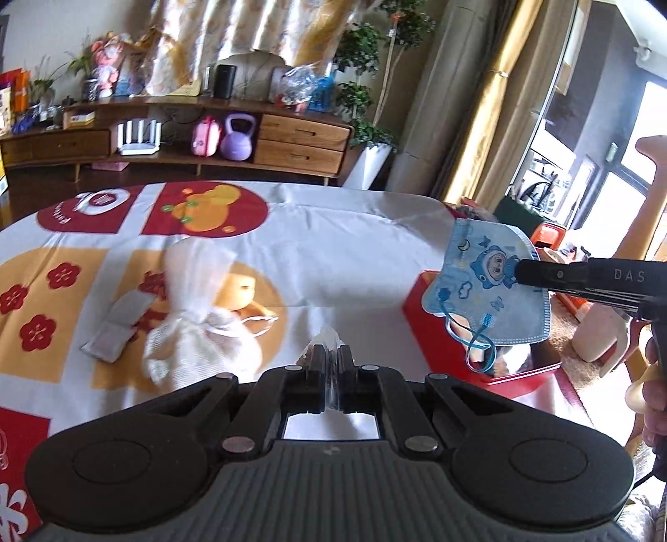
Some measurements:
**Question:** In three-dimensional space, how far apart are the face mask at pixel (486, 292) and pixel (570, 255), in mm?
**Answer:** About 2804 mm, straight-line.

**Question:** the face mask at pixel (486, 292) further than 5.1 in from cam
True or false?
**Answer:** true

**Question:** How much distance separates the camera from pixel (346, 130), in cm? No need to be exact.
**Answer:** It's 161 cm away.

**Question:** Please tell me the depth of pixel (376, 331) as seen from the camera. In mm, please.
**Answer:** Maybe 382 mm.

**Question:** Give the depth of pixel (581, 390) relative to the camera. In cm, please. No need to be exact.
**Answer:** Close to 38 cm.

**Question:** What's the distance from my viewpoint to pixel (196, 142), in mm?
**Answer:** Roughly 1445 mm.

